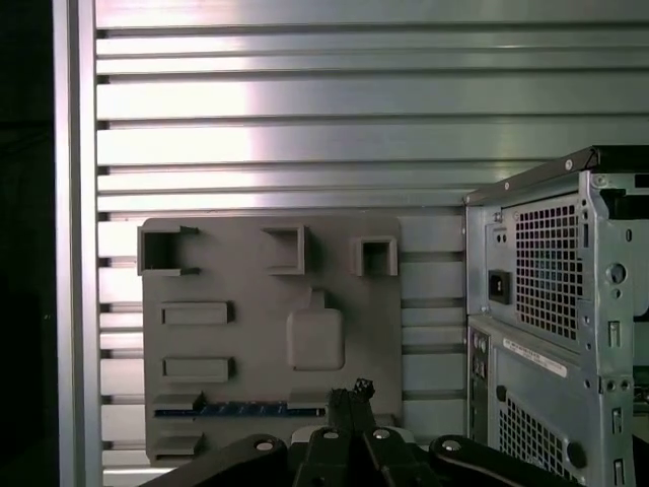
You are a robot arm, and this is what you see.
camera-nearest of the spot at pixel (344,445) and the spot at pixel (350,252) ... The spot at pixel (344,445).
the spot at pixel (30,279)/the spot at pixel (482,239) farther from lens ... The spot at pixel (30,279).
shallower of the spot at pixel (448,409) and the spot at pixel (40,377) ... The spot at pixel (448,409).
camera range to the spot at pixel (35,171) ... 114.6 cm.
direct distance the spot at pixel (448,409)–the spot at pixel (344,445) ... 27.6 cm.
